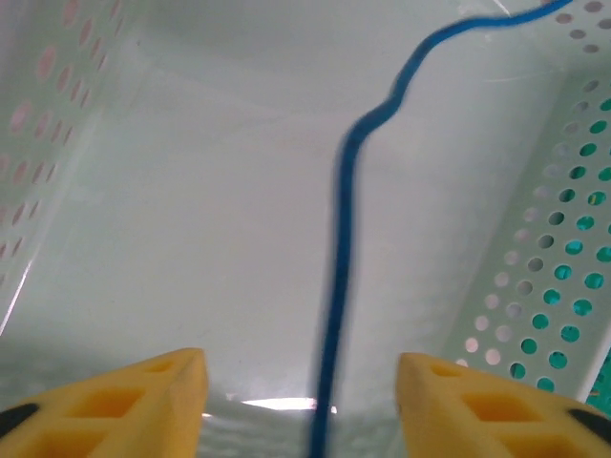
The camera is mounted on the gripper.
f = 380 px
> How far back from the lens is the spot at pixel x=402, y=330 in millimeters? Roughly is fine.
233 millimeters.
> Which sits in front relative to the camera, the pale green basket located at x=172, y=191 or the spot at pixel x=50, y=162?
The spot at pixel x=50, y=162.
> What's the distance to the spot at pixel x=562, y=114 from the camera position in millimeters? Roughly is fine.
236 millimeters.
